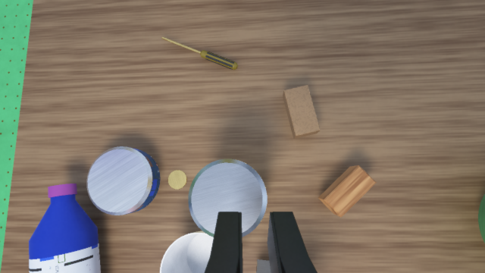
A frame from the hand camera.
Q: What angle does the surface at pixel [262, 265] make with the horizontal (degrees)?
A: Around 71°
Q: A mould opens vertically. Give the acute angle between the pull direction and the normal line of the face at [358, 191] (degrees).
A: Around 0°
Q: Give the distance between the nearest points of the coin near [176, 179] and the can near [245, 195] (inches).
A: Around 1.3 in
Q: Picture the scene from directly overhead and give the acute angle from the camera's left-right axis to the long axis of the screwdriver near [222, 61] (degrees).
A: Around 24°
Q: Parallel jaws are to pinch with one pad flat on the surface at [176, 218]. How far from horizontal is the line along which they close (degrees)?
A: Around 90°
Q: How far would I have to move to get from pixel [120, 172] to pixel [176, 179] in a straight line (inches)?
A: Around 2.8 in
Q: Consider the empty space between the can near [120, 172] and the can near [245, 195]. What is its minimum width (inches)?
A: Around 2.6 in
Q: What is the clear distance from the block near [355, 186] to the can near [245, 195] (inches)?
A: Around 2.6 in
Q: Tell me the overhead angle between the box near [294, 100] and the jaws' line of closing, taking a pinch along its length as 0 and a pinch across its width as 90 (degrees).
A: Around 78°
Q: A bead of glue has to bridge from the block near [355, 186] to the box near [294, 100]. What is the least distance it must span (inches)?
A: Around 2.3 in
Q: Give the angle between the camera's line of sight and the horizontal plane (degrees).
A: Around 80°
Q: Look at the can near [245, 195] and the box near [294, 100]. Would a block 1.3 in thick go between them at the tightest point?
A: Yep
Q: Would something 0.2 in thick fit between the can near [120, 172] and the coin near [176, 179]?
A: Yep
